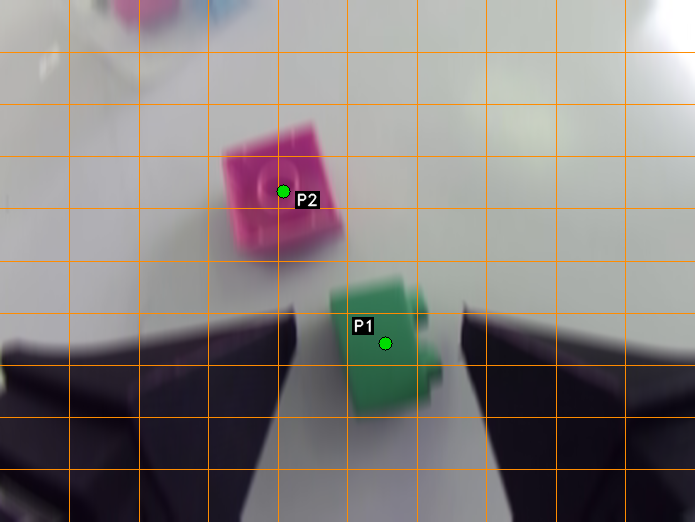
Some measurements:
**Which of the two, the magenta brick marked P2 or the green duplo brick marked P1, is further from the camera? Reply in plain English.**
My answer is the magenta brick.

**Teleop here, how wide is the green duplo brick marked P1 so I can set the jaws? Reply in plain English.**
Probably around 2.0 cm.

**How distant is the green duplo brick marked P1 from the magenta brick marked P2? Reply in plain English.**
About 5.7 cm apart.

